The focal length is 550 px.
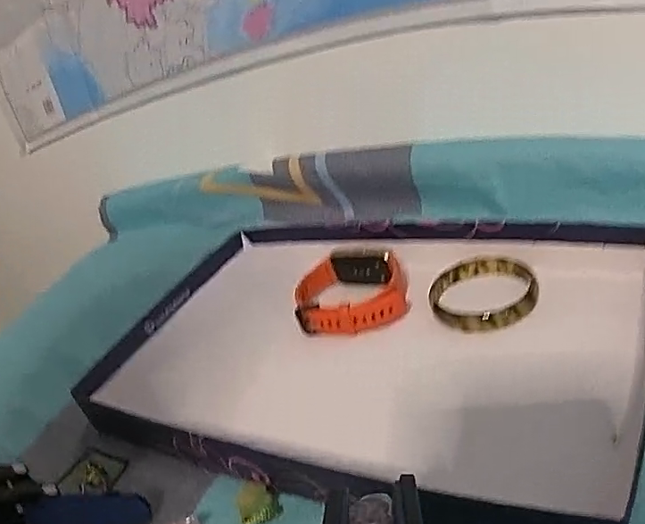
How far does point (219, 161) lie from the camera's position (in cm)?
56.2

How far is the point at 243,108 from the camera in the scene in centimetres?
50.7

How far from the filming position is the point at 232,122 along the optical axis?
525 millimetres

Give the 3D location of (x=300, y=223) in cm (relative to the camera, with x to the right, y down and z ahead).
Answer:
(-2.1, -3.6, 51.6)

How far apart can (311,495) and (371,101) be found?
1.068ft

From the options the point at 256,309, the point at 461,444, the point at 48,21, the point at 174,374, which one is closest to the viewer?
the point at 461,444

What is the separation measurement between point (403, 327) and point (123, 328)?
23.9 centimetres

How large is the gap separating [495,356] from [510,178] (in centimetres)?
17.7

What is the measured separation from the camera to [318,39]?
0.429m

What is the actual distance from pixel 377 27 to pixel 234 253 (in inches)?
8.15

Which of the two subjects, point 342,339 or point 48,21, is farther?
point 48,21

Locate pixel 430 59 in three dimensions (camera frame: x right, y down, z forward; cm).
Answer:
(7.8, -15.6, 39.0)

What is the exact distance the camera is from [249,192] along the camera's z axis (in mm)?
531

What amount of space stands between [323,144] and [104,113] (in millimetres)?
304

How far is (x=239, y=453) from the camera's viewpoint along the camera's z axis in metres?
0.217

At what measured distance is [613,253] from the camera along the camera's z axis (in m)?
0.273

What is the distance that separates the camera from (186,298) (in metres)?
0.375

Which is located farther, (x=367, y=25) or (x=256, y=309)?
(x=367, y=25)

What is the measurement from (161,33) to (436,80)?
0.286 metres

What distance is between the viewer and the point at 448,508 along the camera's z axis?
0.538 ft

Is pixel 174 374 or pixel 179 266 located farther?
pixel 179 266

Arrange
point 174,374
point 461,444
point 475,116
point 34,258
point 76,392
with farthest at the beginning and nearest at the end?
point 34,258, point 475,116, point 174,374, point 76,392, point 461,444

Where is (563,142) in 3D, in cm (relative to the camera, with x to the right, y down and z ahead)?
(16.9, -9.1, 36.0)
